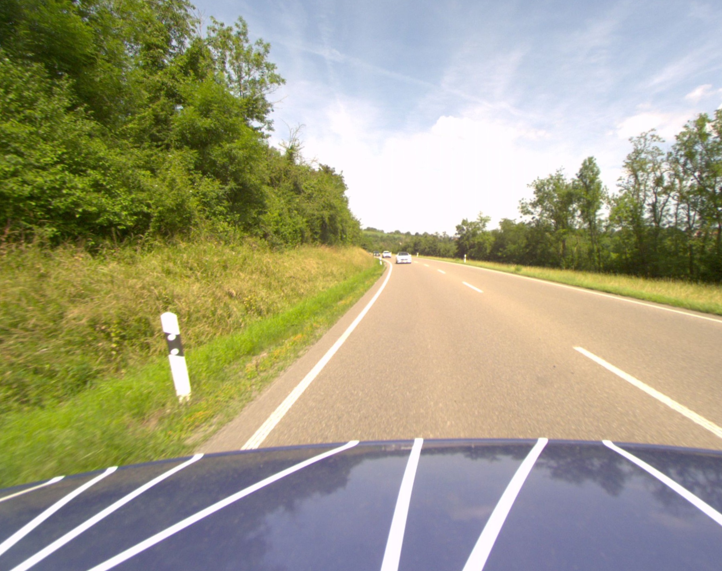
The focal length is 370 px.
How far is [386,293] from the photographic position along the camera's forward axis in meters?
14.8

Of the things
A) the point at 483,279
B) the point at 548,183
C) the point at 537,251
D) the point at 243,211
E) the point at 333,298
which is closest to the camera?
the point at 333,298

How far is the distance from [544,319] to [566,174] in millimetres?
53596

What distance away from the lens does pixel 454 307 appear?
10.4 m

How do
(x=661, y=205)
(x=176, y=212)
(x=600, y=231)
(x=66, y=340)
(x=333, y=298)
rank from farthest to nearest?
(x=600, y=231) > (x=661, y=205) > (x=333, y=298) > (x=176, y=212) > (x=66, y=340)

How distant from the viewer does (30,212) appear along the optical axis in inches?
298

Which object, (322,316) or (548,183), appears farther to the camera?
(548,183)

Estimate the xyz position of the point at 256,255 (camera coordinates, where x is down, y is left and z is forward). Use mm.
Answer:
(-1220, 3943, 15312)

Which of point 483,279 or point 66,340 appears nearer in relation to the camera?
point 66,340

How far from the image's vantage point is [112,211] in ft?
29.5

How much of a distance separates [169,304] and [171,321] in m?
0.50

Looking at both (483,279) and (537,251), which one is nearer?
(483,279)

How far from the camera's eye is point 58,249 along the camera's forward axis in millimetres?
8325

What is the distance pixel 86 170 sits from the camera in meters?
8.70

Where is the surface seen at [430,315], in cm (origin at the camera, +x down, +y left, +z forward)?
(76, -184, 929)

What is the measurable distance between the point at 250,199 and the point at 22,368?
15.0m

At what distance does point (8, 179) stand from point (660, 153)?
52.3 m

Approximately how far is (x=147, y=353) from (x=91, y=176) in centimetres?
476

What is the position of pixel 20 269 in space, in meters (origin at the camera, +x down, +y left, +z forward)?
(-0.29, 5.29, 6.82)

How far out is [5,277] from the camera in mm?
6715

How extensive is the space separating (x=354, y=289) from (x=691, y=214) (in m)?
37.7

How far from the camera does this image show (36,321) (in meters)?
5.73

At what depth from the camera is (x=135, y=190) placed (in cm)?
1009
